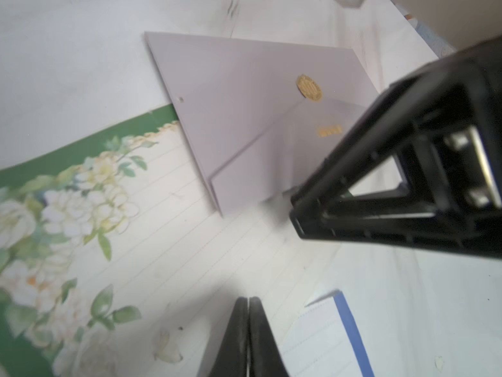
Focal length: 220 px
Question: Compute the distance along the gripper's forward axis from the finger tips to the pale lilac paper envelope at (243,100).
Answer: 0.086 m

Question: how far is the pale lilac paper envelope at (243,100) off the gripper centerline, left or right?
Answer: left: 0.004 m

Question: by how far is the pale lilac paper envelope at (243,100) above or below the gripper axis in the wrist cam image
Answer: up: 0.072 m

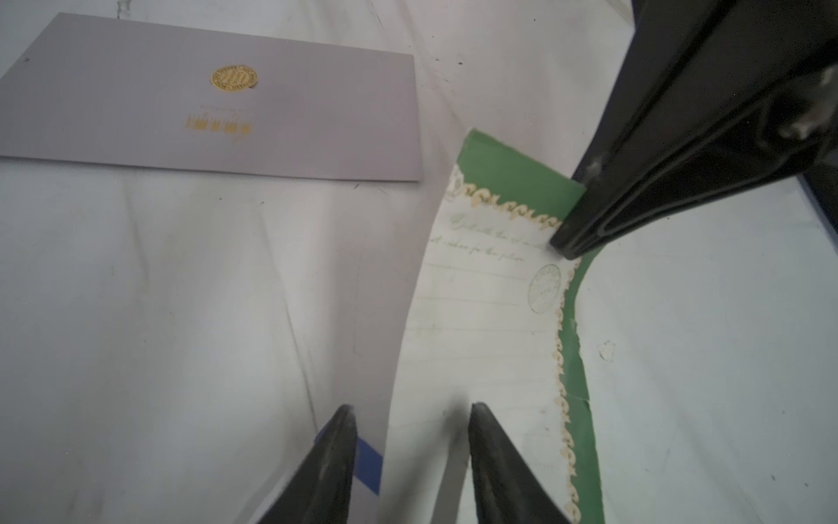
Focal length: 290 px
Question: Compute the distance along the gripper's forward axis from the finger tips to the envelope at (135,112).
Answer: 0.109 m

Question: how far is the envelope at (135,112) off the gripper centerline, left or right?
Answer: left: 0.149 m

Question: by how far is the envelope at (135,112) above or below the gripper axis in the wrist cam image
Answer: up: 0.081 m

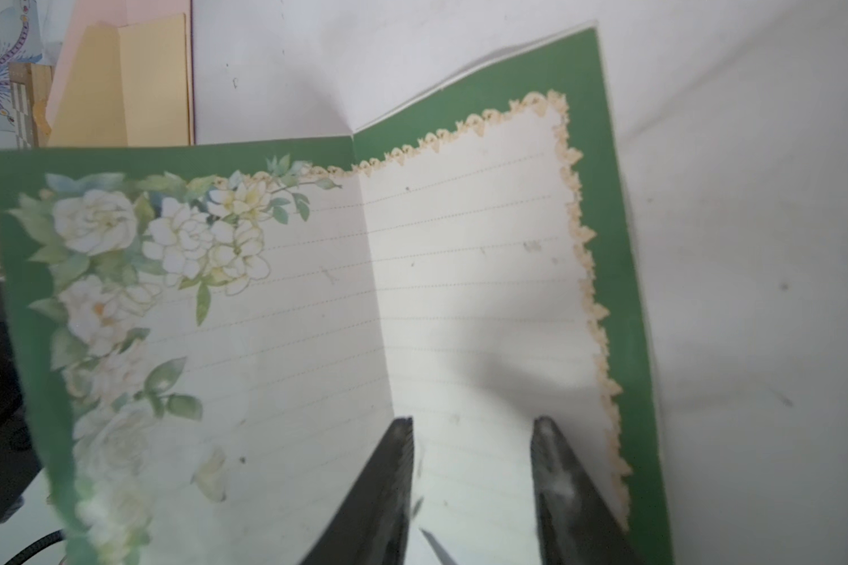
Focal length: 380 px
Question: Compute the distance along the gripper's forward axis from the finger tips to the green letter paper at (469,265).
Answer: 0.028 m

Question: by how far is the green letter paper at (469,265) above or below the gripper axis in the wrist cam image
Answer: up: 0.032 m

